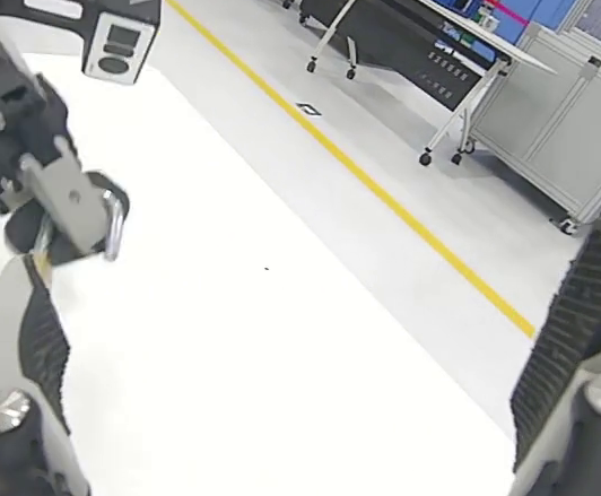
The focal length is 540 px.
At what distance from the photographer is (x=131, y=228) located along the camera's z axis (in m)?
0.496

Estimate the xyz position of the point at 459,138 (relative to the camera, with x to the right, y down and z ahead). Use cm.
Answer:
(109.9, -73.2, 367.8)

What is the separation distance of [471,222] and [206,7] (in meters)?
2.452

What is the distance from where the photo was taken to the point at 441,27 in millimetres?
3152

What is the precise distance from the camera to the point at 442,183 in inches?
116.16

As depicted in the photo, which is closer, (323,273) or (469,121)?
(323,273)

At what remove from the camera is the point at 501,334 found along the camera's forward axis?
2.026 meters

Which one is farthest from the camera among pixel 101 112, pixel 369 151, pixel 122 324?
pixel 369 151

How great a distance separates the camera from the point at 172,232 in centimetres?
51.5

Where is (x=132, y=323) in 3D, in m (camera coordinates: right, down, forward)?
(-0.125, 0.059, 0.411)

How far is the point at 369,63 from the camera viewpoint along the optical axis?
14.037ft

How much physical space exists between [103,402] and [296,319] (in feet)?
0.635

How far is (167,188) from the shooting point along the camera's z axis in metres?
0.566

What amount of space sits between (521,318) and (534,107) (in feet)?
5.095

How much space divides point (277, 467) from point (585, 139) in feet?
10.371

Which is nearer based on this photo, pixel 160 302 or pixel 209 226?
pixel 160 302

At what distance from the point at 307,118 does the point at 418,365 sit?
2541mm

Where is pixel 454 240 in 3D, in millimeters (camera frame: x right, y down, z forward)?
(718, -31, 2490)

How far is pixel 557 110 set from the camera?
121.07 inches

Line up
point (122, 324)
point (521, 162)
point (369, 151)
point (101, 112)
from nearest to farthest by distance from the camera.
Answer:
1. point (122, 324)
2. point (101, 112)
3. point (369, 151)
4. point (521, 162)

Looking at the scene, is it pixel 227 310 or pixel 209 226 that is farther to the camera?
pixel 209 226

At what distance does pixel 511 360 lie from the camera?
75.52 inches

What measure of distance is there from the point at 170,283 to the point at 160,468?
0.550 ft
